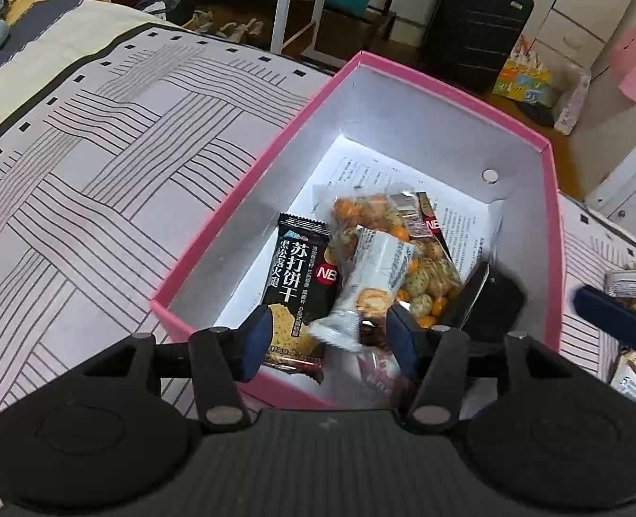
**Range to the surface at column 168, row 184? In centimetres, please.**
About 29.6 cm.

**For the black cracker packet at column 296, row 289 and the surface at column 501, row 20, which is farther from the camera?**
The surface at column 501, row 20.

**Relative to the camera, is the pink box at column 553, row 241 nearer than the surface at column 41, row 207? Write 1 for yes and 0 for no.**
1

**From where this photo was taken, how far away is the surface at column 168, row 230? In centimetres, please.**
About 27.4 cm.

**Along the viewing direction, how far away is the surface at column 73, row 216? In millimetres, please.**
About 262 mm.

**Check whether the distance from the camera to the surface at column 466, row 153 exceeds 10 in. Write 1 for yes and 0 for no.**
1

